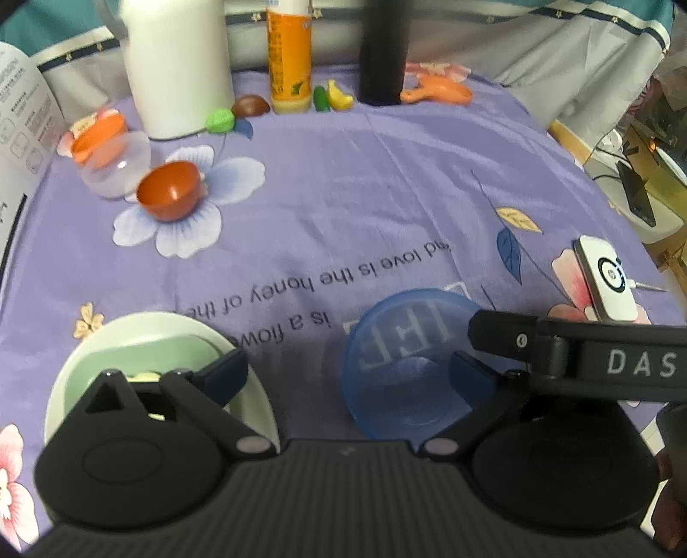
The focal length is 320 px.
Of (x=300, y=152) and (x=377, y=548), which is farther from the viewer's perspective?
(x=300, y=152)

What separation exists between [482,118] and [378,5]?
22.8 cm

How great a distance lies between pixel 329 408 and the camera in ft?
0.626

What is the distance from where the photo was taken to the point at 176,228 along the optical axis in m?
0.269

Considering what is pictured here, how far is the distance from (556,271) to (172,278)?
0.346 meters

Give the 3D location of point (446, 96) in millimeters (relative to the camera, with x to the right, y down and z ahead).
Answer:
(157, -279, 414)

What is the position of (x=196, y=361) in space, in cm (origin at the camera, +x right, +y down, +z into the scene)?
(-9.5, 5.4, 18.8)

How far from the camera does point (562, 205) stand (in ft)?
1.033

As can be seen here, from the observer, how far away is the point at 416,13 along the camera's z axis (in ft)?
1.138

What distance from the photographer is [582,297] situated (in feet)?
0.800

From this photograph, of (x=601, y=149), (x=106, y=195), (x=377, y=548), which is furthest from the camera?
(x=601, y=149)

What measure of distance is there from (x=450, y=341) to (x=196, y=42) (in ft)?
1.324

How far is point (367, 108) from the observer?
0.393 m

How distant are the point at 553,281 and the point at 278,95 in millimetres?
380

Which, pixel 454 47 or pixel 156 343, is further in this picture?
pixel 454 47

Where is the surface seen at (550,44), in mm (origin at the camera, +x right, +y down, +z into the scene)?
(413, -467, 404)

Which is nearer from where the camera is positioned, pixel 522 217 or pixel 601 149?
pixel 522 217

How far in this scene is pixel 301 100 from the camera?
0.366 meters

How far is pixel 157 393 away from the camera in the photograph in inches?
3.31

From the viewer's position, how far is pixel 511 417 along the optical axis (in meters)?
0.073

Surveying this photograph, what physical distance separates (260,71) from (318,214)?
34.6 centimetres

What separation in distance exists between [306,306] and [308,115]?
0.891 feet

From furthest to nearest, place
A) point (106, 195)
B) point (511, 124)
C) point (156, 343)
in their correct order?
1. point (511, 124)
2. point (106, 195)
3. point (156, 343)
